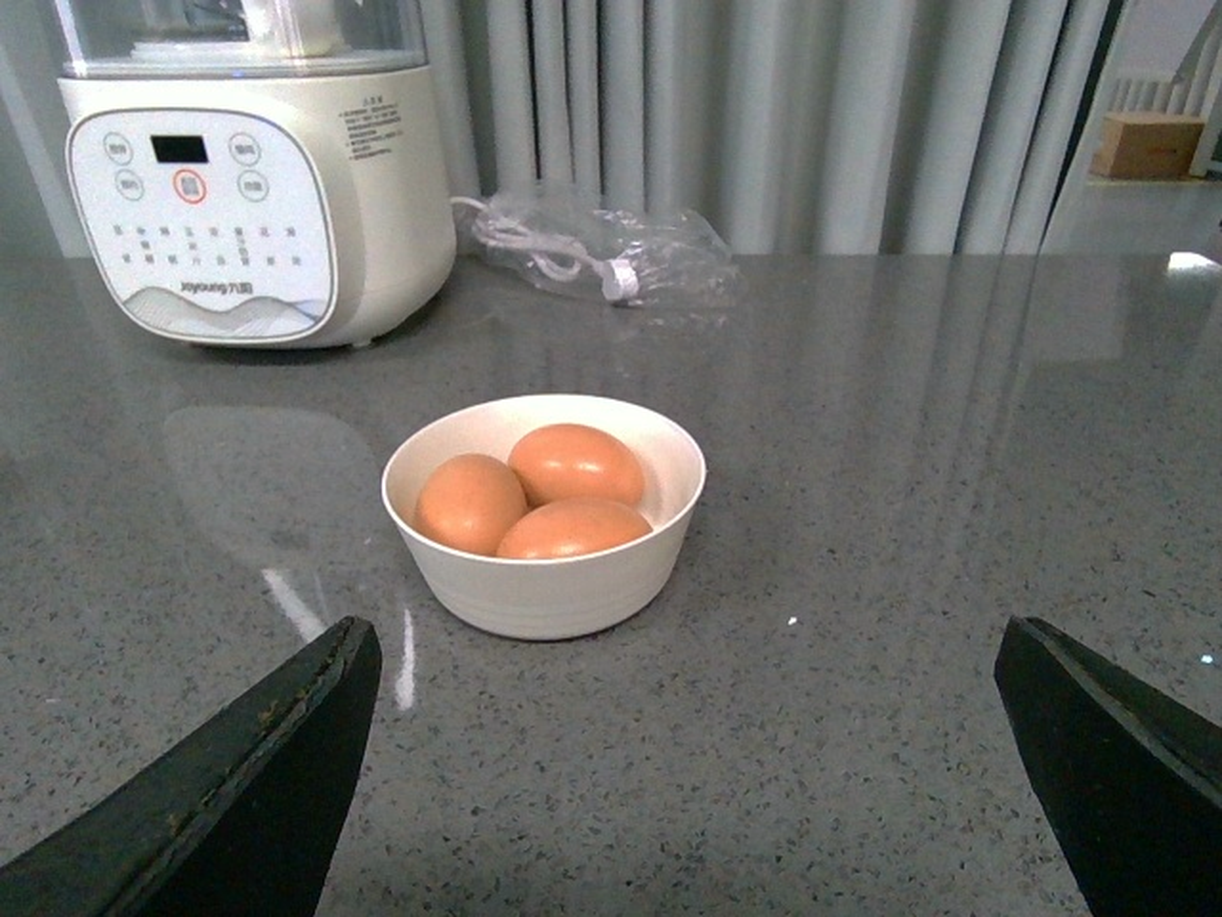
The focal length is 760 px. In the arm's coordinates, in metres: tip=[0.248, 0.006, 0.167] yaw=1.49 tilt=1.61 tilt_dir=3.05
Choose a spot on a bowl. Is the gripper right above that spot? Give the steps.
Bowl: pixel (545, 595)
Going straight down, the gripper lands: below the picture
Offset right in the picture ≈ -0.032 m
Offset up in the picture ≈ 0.118 m
Picture right, in the arm's axes = (cos(yaw), sin(yaw)) = (cos(1.49), sin(1.49)) = (0.081, 0.997)
Picture up, in the arm's axes = (-sin(yaw), cos(yaw)) = (-0.997, 0.081)
Move = offset right × picture right + offset up × picture up = -0.032 × (0.081, 0.997) + 0.118 × (-0.997, 0.081) = (-0.120, -0.022) m
Target = tip + move = (0.248, 0.006) + (-0.120, -0.022) = (0.128, -0.016) m
Length of the move = √((-0.120)² + (-0.022)²) = 0.122 m
Lined up (within 0.02 m)? 0.122 ≥ 0.02, so no
